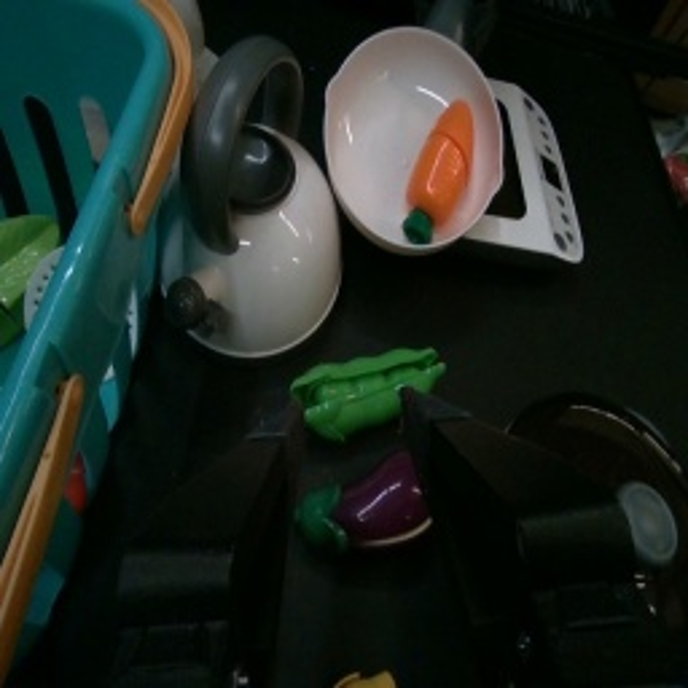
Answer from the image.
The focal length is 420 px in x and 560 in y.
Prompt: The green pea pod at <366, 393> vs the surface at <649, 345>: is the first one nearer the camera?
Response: Yes

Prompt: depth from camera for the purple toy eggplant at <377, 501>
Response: Roughly 21.8 cm.

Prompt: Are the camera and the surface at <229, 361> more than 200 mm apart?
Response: Yes

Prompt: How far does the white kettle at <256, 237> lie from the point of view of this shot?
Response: Maybe 23.6 cm.

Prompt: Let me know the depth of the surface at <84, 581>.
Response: It's 21.0 cm away.

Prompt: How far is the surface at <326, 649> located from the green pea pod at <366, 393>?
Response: That's roughly 10.4 cm.

